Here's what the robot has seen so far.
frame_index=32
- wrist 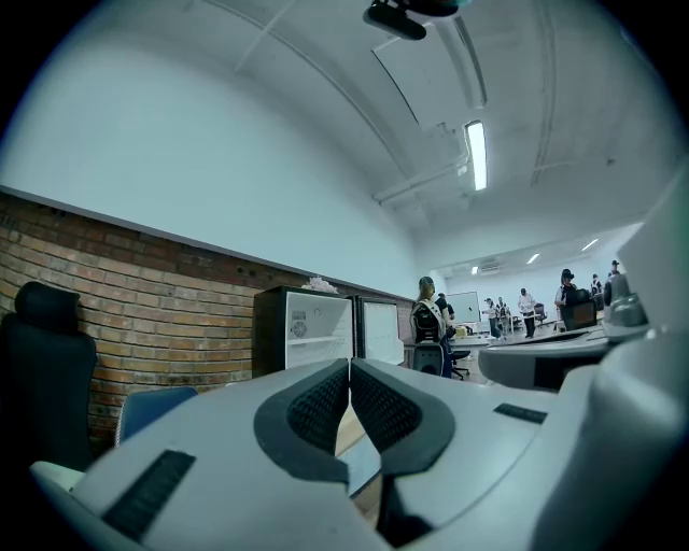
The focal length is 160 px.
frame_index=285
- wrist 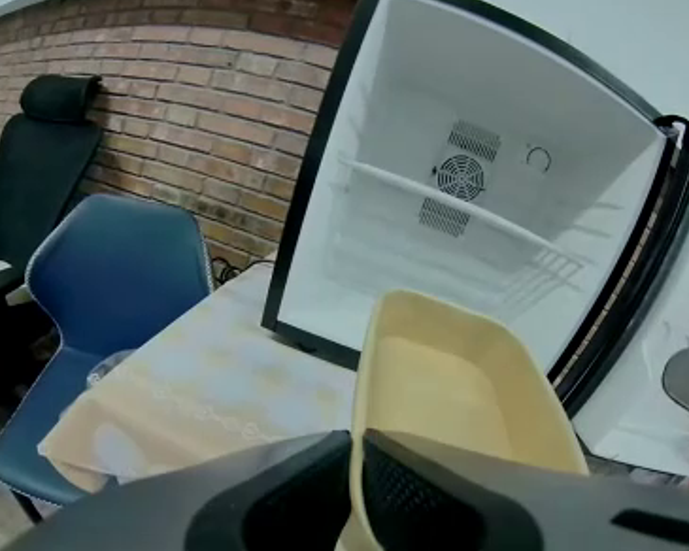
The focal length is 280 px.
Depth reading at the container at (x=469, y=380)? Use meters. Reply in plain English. Depth: 0.18 meters.
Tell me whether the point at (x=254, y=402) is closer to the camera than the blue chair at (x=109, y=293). Yes.
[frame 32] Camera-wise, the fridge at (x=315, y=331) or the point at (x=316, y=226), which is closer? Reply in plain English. The fridge at (x=315, y=331) is closer.
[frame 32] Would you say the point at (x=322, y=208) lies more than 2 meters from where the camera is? No.
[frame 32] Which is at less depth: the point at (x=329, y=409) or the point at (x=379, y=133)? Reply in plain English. That's the point at (x=329, y=409).
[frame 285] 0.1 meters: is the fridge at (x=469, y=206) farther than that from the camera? Yes.
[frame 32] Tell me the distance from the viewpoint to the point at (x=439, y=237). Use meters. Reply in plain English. Around 3.07 meters.
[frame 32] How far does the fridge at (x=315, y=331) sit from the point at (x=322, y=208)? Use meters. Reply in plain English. About 0.97 meters, straight-line.
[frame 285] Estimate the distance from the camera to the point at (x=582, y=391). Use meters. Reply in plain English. The depth is 0.28 meters.
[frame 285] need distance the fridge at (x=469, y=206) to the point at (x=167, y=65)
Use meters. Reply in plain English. Just about 0.93 meters.
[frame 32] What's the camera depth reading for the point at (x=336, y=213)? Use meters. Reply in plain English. About 1.43 meters.
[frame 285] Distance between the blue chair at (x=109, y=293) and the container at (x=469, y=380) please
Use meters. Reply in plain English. Just about 0.73 meters.
